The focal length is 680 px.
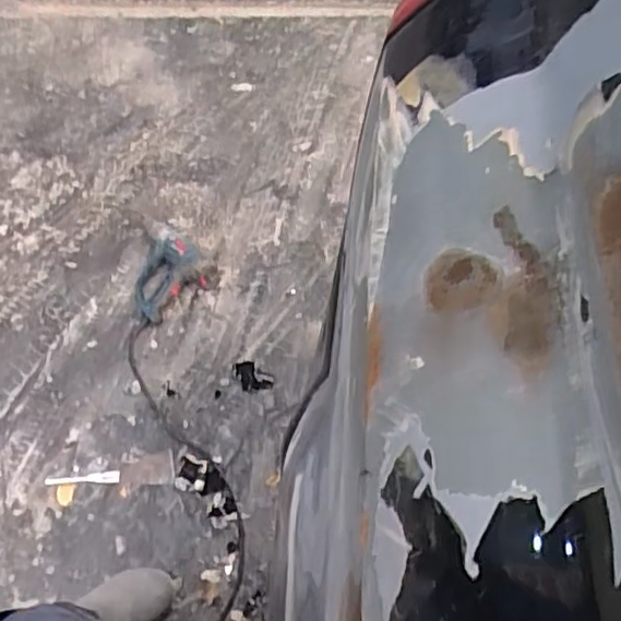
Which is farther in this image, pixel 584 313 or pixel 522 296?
pixel 522 296

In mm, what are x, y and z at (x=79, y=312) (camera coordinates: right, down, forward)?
(-517, 4, 1547)

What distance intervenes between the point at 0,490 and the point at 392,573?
1249 mm

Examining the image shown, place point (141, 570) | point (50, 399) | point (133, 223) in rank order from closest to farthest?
point (141, 570) → point (50, 399) → point (133, 223)

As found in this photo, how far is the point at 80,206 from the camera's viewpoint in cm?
165.5

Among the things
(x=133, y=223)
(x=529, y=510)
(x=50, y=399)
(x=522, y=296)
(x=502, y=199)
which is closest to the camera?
(x=529, y=510)

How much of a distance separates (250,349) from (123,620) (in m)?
0.584

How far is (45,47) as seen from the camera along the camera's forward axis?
178.1 centimetres

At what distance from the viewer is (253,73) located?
5.918 feet

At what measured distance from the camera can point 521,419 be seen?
28.8 cm

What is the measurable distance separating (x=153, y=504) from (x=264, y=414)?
0.915 feet

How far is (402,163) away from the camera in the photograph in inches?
17.07

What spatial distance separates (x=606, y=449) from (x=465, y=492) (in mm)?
70

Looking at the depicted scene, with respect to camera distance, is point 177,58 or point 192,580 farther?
point 177,58

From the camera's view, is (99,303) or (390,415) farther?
(99,303)

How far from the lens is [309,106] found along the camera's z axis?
1827 mm

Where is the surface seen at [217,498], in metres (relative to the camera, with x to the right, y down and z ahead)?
(-0.183, 0.371, 1.366)

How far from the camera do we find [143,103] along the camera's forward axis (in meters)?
1.790

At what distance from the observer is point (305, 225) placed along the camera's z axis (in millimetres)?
1686

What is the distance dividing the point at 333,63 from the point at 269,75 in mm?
202

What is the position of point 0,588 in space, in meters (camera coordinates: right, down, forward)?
(-0.565, 0.508, 1.281)

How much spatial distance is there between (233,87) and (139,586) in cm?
124.5

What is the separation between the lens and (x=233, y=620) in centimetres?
125.2
